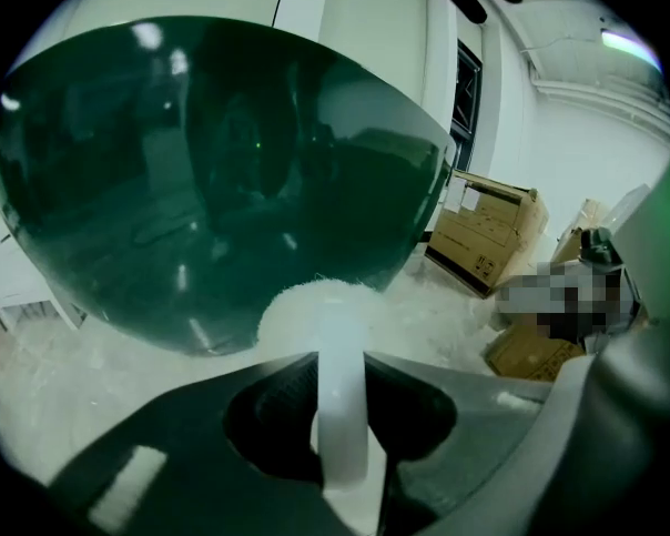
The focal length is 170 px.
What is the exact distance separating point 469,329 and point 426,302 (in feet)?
0.621

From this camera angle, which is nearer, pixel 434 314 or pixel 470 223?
pixel 434 314

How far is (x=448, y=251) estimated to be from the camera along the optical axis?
82.5 centimetres

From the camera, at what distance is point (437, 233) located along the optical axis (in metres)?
0.882

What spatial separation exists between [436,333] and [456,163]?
5.799ft

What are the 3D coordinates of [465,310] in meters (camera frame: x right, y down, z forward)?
(0.530, 0.170, 0.574)

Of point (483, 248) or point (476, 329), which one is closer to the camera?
point (476, 329)

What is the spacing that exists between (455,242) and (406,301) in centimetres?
48.9

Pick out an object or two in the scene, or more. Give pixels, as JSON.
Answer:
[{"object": "tub", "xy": [221, 171]}, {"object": "white handle", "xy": [342, 396]}]

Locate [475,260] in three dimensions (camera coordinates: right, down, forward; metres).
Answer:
(0.684, -0.040, 0.683)

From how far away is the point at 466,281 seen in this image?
735 millimetres

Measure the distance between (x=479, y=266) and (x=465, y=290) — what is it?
133 millimetres

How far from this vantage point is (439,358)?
38.9cm

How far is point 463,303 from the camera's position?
61.1 cm

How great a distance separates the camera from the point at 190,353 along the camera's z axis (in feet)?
1.015

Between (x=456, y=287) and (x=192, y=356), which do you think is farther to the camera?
(x=456, y=287)

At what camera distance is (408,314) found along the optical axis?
537 millimetres

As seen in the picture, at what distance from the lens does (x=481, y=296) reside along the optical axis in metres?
0.653
